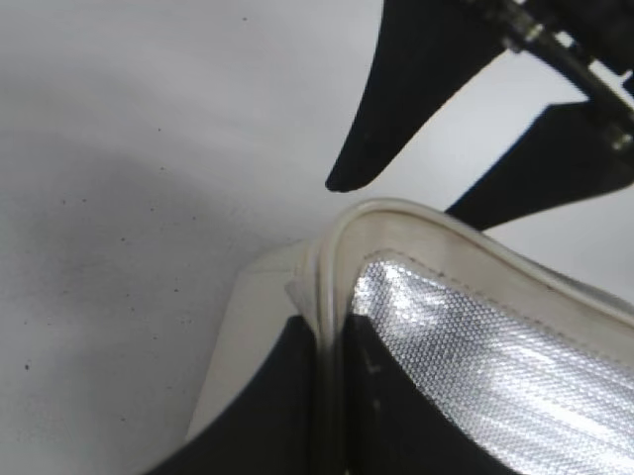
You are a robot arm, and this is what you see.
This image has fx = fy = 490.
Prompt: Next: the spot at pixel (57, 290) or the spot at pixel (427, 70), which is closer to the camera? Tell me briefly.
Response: The spot at pixel (427, 70) is the nearer one.

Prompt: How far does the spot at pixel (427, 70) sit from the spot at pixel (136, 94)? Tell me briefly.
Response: 6.3 in or so.

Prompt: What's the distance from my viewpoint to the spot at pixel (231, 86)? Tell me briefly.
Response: The depth is 10.0 in.

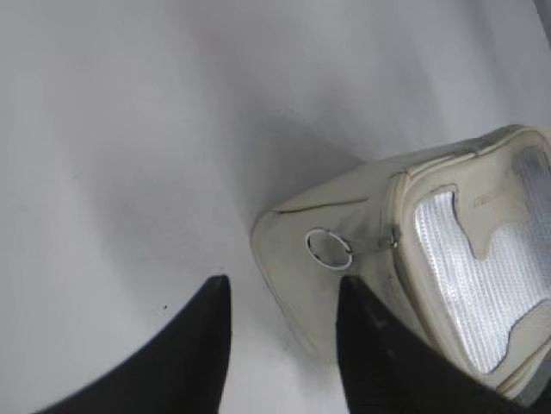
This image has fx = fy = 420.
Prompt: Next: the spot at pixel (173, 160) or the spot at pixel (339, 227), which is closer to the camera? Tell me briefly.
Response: The spot at pixel (339, 227) is the nearer one.

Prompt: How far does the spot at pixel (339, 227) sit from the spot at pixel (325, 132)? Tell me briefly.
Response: 6.6 in or so.

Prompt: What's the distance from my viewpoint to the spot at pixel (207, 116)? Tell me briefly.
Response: The depth is 12.8 in.

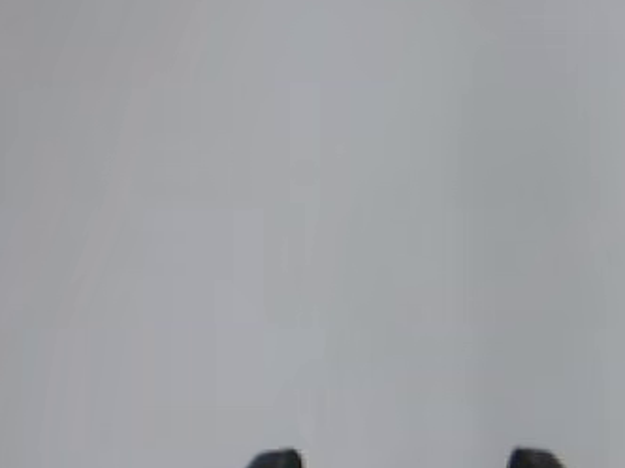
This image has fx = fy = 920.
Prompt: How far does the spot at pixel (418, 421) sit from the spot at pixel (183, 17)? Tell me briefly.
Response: 8.3 in or so.

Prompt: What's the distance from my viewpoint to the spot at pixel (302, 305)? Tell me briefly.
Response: The depth is 16.0 in.

